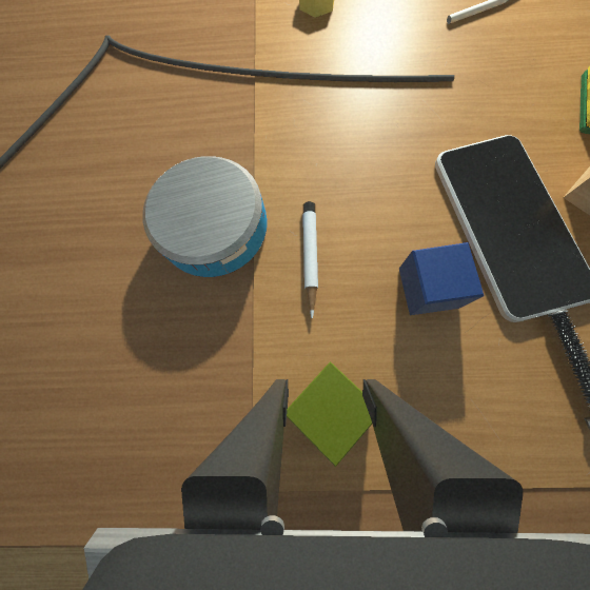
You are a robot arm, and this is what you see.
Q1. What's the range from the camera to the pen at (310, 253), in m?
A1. 0.237 meters

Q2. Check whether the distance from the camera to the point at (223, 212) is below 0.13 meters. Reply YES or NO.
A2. NO

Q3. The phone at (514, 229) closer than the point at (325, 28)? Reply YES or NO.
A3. YES

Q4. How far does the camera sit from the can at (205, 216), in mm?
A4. 221 millimeters

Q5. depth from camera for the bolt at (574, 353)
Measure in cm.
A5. 20.7 centimeters

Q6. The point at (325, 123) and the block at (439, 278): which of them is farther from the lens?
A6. the point at (325, 123)

